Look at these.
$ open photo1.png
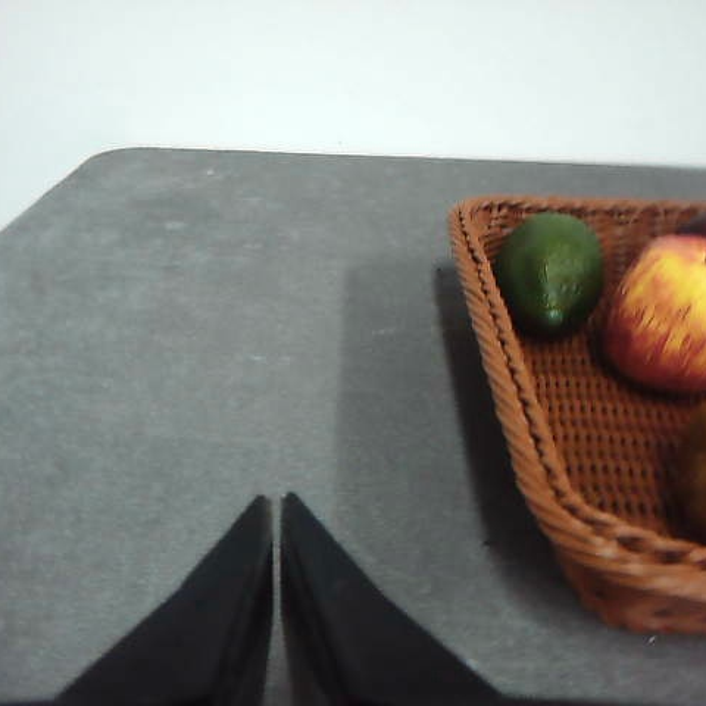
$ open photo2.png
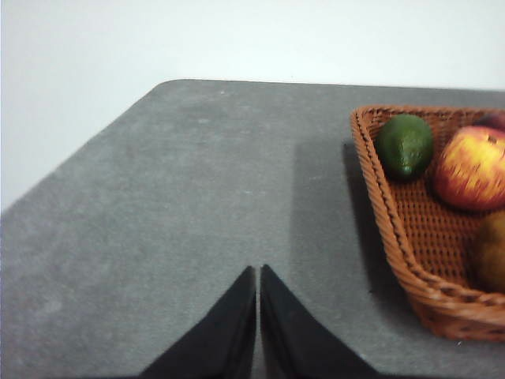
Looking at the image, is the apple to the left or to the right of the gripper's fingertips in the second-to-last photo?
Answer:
Right.
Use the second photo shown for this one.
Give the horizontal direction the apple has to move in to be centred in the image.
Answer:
Left.
